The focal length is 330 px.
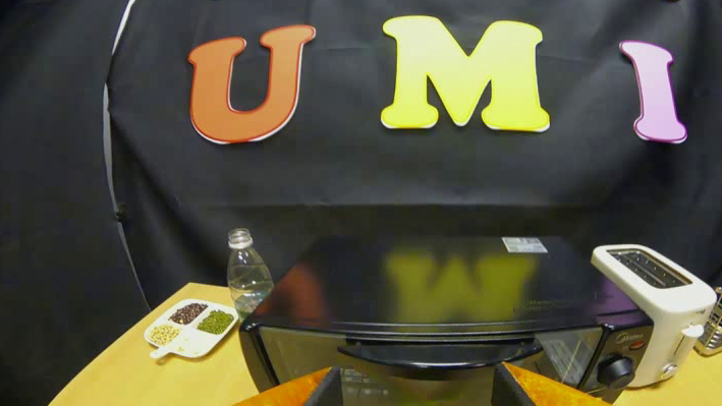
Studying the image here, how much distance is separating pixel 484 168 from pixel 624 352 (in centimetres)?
45.7

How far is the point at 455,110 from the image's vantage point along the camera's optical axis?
1.877 ft

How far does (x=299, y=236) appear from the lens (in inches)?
25.11

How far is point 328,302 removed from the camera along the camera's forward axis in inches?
9.39

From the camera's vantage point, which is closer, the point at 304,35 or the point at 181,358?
the point at 181,358

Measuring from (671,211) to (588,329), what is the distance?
25.13 inches

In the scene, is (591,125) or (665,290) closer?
(665,290)

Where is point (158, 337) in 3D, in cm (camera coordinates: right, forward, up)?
(-33.8, 40.3, -22.4)

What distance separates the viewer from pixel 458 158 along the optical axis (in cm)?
57.4

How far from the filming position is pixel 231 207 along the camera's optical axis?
2.145 feet

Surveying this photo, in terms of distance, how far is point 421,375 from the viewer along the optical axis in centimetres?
16.8

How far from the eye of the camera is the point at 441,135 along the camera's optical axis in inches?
22.69

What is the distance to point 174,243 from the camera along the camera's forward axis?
0.692 metres

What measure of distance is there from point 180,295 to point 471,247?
0.578 metres

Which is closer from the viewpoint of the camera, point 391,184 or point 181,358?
point 181,358

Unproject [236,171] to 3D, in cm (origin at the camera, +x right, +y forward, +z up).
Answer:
(-26.0, 64.1, 7.8)

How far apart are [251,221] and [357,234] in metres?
0.229
